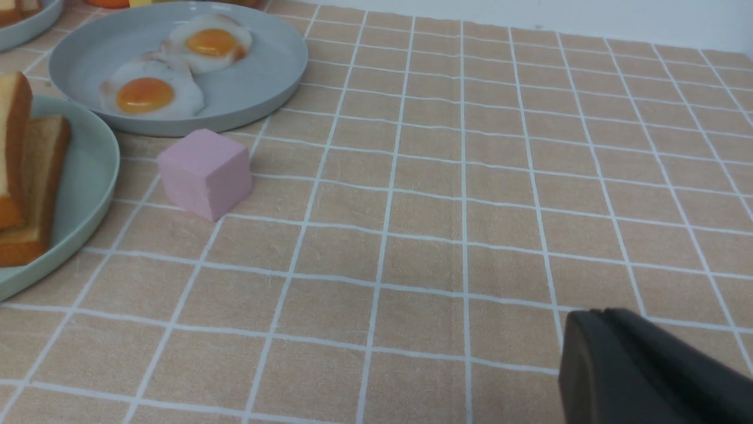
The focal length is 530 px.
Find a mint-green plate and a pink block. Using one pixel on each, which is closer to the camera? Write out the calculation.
Mint-green plate: at (92, 158), depth: about 33.3 cm
Pink block: at (205, 166), depth: about 29.3 cm
Comparison: 29.3 < 33.3
Answer: pink block
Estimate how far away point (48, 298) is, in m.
0.264
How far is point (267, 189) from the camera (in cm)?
33.5
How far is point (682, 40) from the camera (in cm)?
54.4
